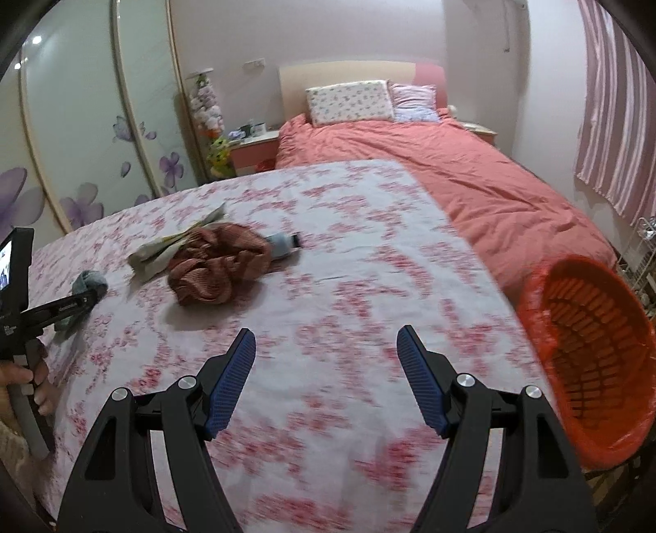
the salmon cover near <451, 176> range from camera (cm): 94.8
closer to camera (the scrunchie near <217, 267> vs the point at <491, 161>): scrunchie near <217, 267>
range to the point at <269, 100> (cm): 174.1
how much farther the point at <289, 153> is than the wrapper near <164, 250> (cm): 103.3
camera range to the point at <342, 173> (cm): 38.0
farther of the point at <123, 351> and the point at <421, 384>: point at <123, 351>
sensor-to-point at <367, 121> distance (cm): 165.9
